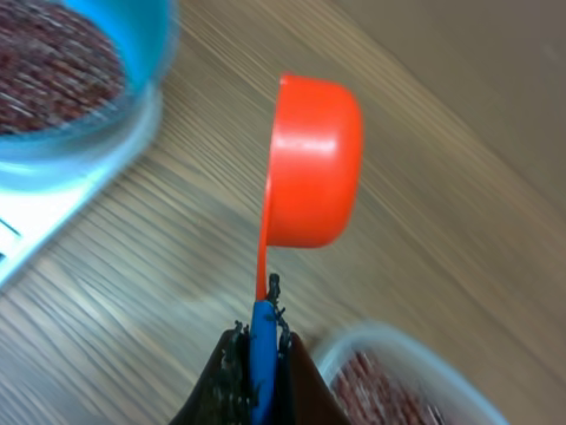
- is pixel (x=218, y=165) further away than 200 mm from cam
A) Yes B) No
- A)
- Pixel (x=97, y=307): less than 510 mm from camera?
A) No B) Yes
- B)
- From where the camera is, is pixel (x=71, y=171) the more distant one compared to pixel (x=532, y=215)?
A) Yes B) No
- B)
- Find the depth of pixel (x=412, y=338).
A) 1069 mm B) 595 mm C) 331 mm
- C)
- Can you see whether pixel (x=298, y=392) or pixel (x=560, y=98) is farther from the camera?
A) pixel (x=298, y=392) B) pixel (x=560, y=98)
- B)
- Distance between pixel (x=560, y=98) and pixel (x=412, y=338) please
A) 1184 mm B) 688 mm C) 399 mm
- C)
